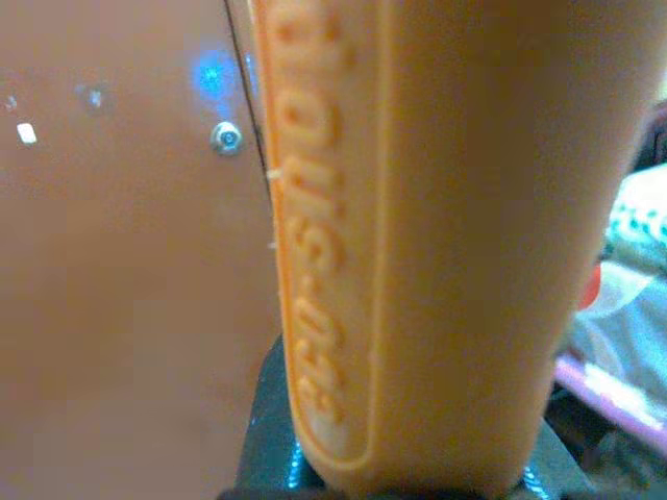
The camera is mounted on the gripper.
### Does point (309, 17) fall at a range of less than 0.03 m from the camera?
No

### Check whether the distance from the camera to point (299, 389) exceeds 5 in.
No

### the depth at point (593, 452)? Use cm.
92.9 cm

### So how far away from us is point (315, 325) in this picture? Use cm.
6.1 cm

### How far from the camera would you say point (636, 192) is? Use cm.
73.8 cm

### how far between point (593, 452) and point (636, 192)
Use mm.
580 mm

